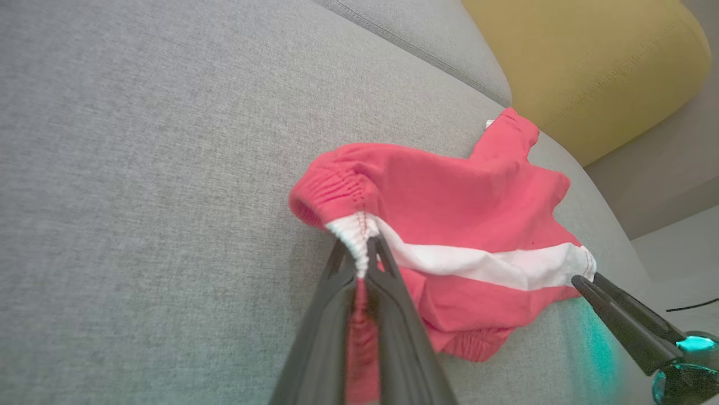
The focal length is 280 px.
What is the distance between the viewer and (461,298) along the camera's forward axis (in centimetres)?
13.7

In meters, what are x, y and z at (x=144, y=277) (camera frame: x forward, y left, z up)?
(0.106, 0.086, -0.025)

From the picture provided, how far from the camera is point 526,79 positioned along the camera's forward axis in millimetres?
714

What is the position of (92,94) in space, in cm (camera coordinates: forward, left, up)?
(12.4, 12.8, 5.8)

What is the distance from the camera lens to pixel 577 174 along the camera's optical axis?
1.595ft

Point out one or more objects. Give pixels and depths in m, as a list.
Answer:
- yellow cushion [590,68]: 0.590 m

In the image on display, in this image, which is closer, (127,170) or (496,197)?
(127,170)

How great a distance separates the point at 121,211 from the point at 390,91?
22.5cm

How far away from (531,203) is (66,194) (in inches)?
11.06

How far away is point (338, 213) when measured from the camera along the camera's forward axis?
3.72 inches

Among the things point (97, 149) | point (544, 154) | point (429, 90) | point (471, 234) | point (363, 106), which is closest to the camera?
point (97, 149)

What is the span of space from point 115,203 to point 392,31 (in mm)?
530

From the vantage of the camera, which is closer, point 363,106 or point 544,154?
point 363,106

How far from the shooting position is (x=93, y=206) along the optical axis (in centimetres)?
10.7

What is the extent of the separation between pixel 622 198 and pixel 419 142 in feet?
2.844

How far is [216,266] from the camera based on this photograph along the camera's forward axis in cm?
12.0

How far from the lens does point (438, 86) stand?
13.01 inches

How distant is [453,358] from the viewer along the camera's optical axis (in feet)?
0.540
